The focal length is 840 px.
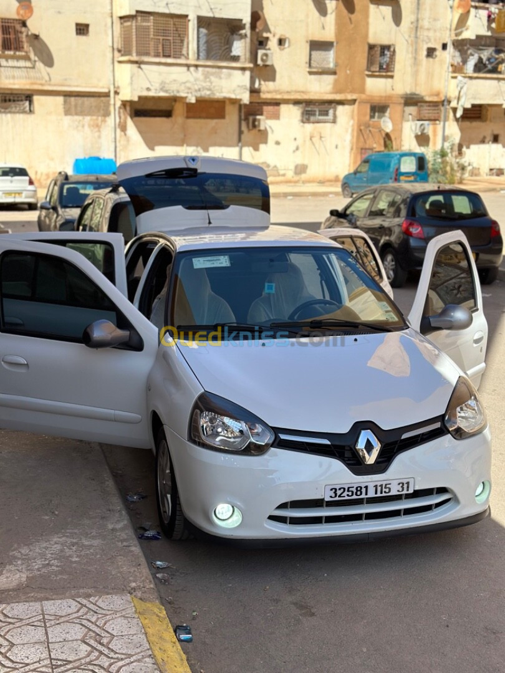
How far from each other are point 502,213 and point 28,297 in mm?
20231

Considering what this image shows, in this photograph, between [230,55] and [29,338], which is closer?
[29,338]

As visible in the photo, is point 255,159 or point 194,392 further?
point 255,159

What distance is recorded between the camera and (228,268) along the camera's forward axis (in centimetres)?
536

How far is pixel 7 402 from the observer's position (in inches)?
213

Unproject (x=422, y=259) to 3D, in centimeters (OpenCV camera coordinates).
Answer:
(261, -118, 1292)

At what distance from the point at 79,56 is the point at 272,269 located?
29730mm

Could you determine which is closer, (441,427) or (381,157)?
(441,427)

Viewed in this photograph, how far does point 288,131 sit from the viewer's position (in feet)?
121

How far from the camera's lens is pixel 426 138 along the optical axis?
40.6m

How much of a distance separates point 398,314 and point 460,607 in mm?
1977

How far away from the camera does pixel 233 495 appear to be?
13.3 feet

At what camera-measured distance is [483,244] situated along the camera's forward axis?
1309 cm

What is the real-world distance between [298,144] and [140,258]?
3178 cm

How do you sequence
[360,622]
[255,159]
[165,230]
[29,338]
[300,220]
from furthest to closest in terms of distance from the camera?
[255,159] > [300,220] > [165,230] > [29,338] > [360,622]

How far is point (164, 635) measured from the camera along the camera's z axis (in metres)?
3.57

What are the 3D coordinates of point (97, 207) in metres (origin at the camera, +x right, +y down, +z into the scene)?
(-1.88, -1.56, 10.20)

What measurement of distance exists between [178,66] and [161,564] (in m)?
31.5

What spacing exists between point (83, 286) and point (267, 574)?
221cm

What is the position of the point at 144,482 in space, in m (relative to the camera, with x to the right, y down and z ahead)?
(-0.72, 0.97, 5.59)

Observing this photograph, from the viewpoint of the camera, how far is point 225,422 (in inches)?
163

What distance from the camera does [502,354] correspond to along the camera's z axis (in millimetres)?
9234

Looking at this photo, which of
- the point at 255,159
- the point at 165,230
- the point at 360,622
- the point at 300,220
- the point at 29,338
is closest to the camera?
the point at 360,622
